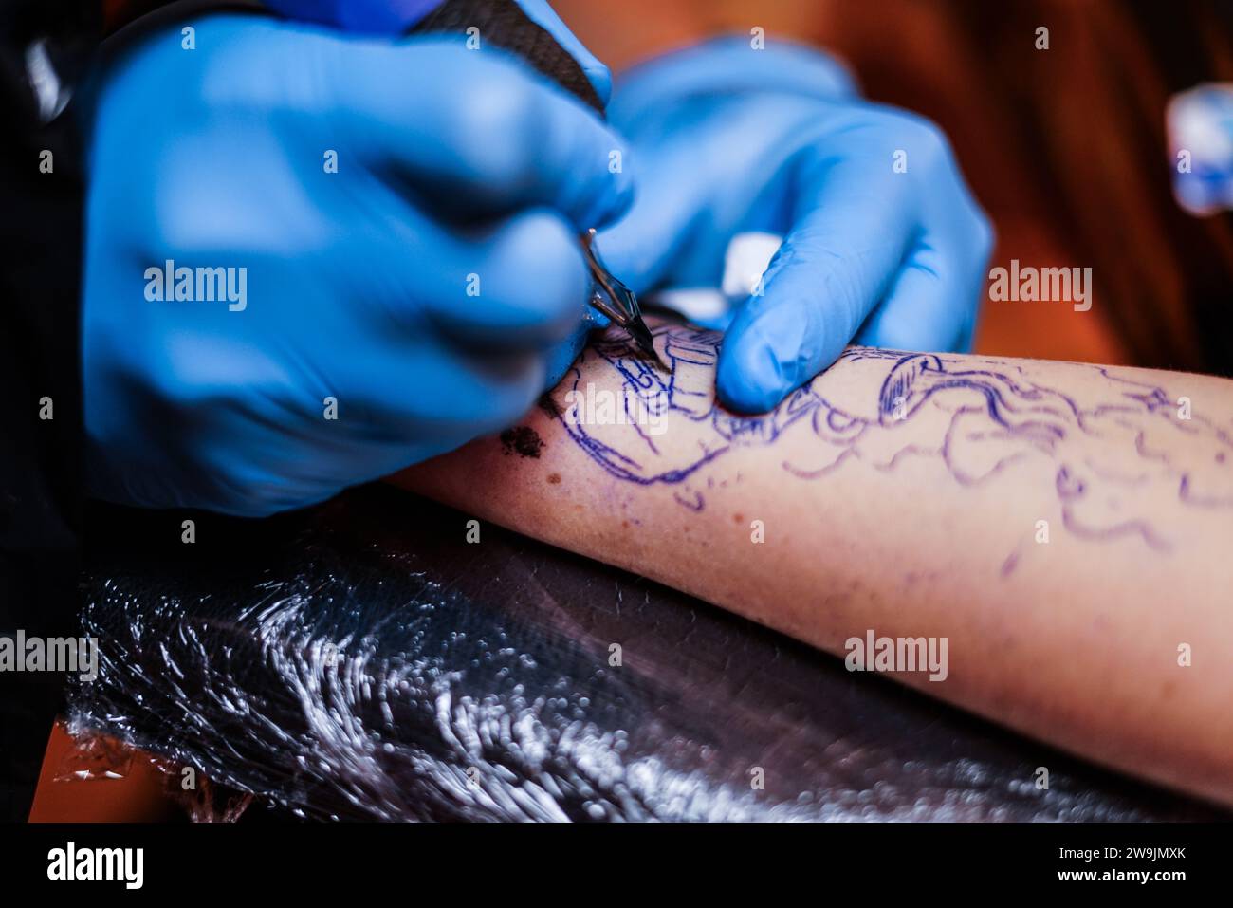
From the tattoo needle at (617,300) to the blue nitrile glove at (323,257) it is 80 mm.
From the viewpoint of this photo, the tattoo needle is 261 mm away.
From the viewpoint of this photo, the blue nitrile glove at (323,257) is 205 mm away.
In this image, the depth of the surface at (818,559) is roughly 237 mm.
Measured from the camera, the farther of the surface at (220,158) and the surface at (117,585) is the surface at (117,585).
The surface at (995,648) and the surface at (220,158) sit about 185 mm from each other.
From the lens, the surface at (995,648) is about 220 mm away.
